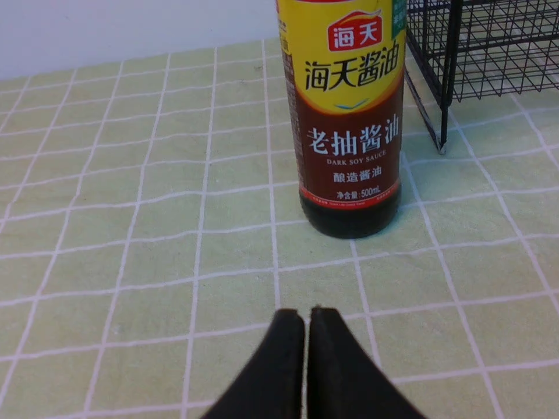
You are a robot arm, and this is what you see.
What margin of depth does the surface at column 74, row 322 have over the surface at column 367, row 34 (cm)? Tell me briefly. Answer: Roughly 7.0 centimeters.
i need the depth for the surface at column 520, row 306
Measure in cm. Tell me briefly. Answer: I'd say 27.6 centimeters.
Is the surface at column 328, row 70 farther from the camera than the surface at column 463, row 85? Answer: No
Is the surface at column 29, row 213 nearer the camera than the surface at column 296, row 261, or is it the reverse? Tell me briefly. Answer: It looks like the surface at column 296, row 261 is nearer.
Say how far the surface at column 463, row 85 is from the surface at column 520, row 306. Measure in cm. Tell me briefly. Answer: roughly 23.0 centimeters
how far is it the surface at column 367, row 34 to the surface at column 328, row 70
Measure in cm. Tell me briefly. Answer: That's roughly 2.4 centimeters.
